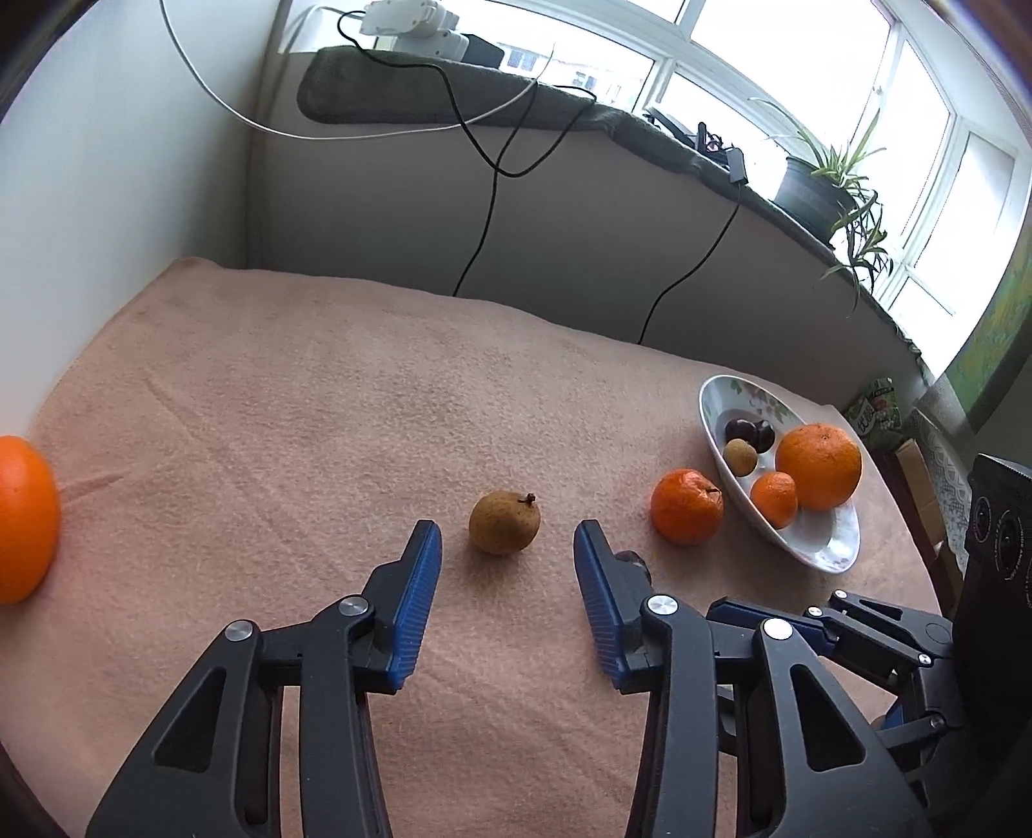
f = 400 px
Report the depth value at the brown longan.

The brown longan sits about 152 mm away.

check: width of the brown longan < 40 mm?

Yes.

